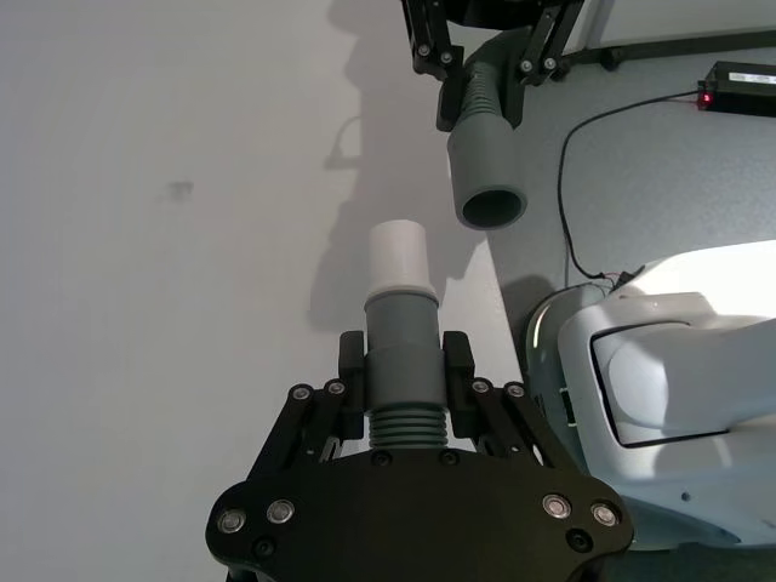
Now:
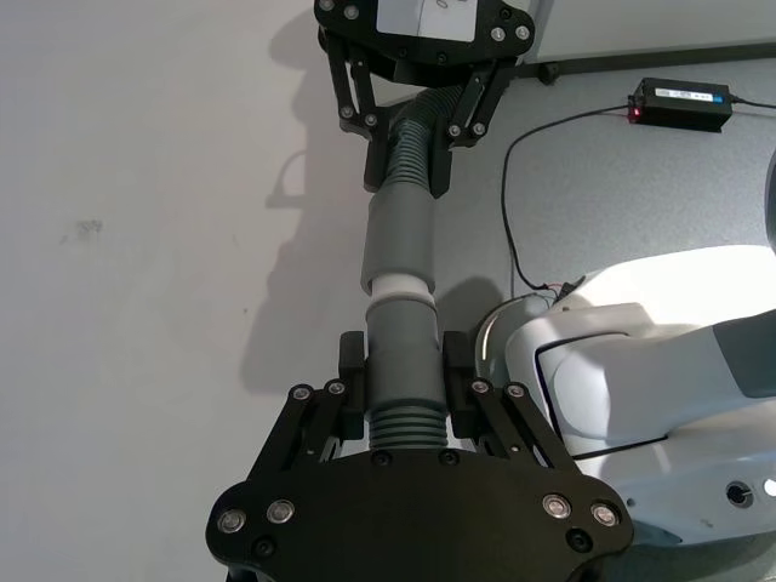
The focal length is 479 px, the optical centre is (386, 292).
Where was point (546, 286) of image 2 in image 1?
[602, 275]
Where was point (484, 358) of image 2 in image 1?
[535, 345]
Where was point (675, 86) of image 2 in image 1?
[752, 70]
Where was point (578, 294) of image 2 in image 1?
[635, 283]
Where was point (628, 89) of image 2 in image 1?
[699, 74]
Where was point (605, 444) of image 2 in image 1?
[662, 433]
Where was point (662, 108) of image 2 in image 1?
[736, 94]
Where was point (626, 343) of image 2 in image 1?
[686, 333]
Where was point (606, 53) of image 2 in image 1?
[676, 37]
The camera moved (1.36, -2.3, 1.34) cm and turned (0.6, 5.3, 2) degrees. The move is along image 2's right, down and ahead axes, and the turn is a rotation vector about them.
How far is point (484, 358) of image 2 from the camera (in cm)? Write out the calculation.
In image 1: (535, 345)
Lens distortion: small
Corrected for the turn = (535, 345) rotated by (-0.6, -5.3, -2) degrees = (490, 344)
Parallax in y = 344 − 358 = -14 px
Pixels from centre = 344 − 292 = 52 px
Depth = (focal length × move down − pixels from centre × move ahead) / parallax = (479 × (-2.3) − 52 × 1.34) / (-14) = (-1101.7 − 69.68) / (-14) = -1171.38 / (-14) = 83.7 cm
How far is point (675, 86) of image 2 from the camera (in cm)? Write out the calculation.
In image 1: (752, 70)
Lens distortion: small
Corrected for the turn = (752, 70) rotated by (-0.6, -5.3, -2) degrees = (678, 78)
Parallax in y = 78 − 86 = -8 px, too small to triangulate
Estimated depth ≈ 114.3 cm
